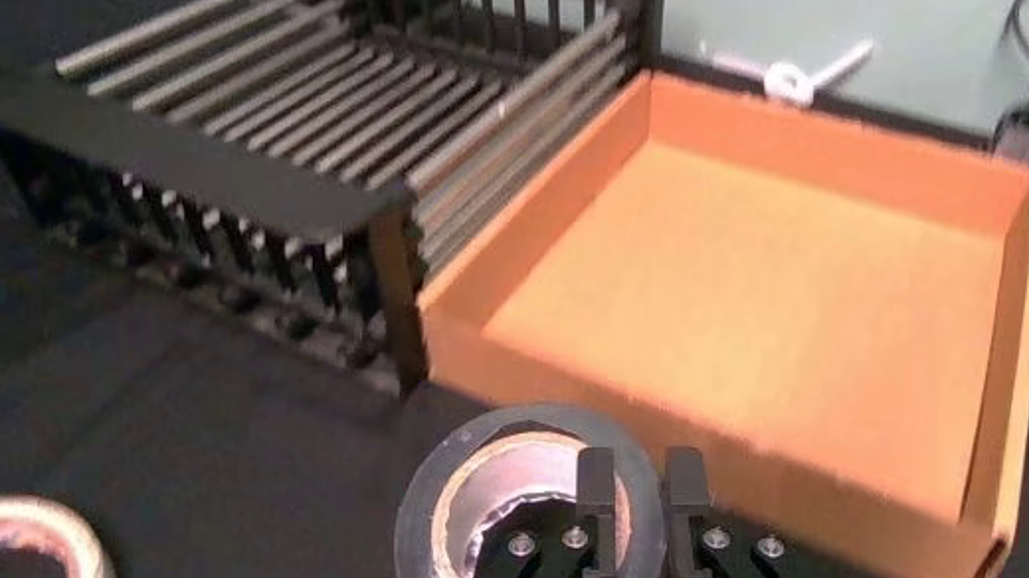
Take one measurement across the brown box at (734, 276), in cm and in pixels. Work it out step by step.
Actual size: about 20.7 cm
Endpoints: (528, 186), (1027, 404)
Size in the image = sqrt((1027 - 528)^2 + (404 - 186)^2) = 545 px
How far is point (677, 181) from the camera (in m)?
0.413
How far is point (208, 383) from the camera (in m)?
0.304
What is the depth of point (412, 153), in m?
0.412
